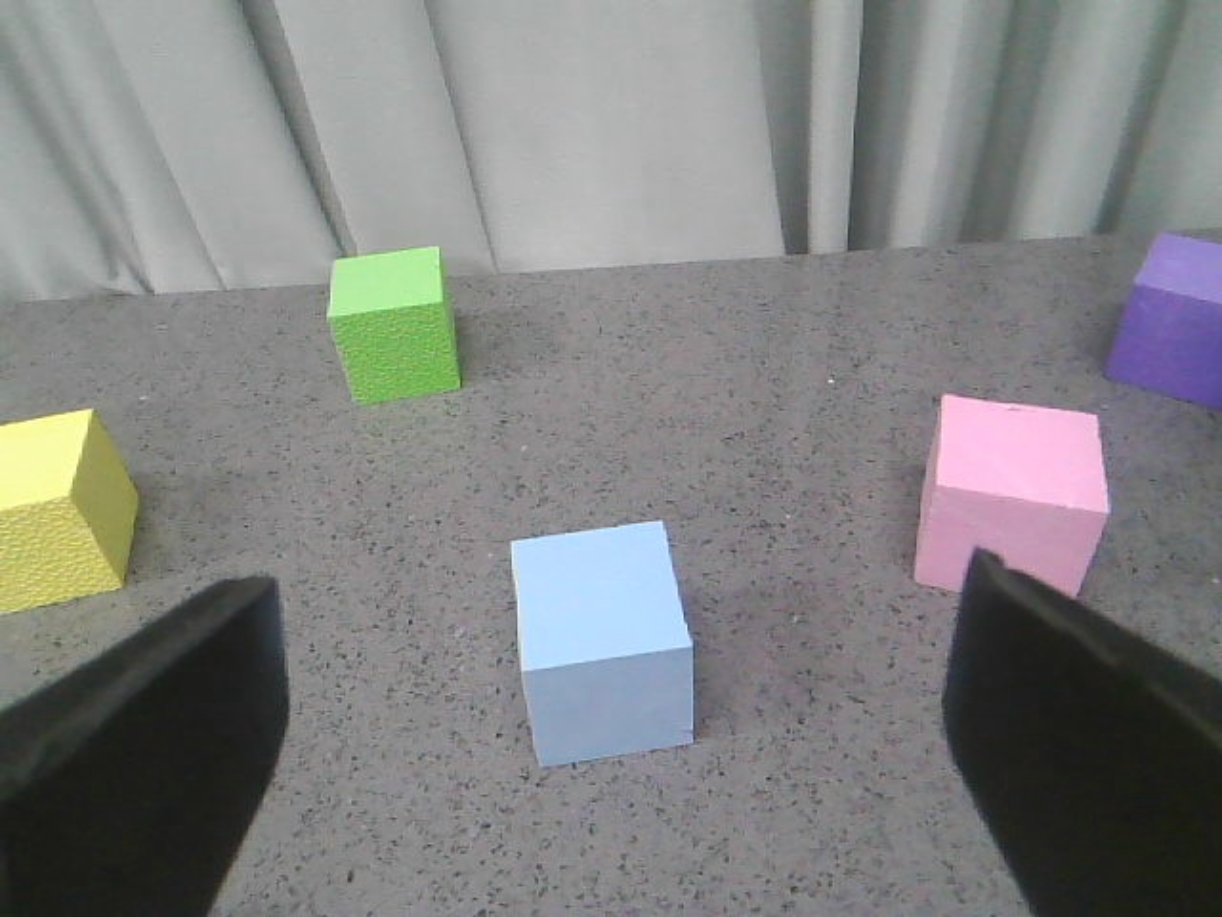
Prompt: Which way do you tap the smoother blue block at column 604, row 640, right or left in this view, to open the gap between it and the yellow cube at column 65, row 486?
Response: right

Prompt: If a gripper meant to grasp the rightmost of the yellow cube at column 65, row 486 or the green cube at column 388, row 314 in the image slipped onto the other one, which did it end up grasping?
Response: the yellow cube

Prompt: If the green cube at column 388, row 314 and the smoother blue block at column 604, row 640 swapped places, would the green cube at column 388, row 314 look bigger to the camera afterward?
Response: yes

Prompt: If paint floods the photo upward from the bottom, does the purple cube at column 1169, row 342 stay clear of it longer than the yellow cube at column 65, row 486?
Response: yes

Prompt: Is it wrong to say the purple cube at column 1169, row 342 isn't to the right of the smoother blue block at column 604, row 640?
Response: yes

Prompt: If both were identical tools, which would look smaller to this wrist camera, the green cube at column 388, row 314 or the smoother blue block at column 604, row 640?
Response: the green cube

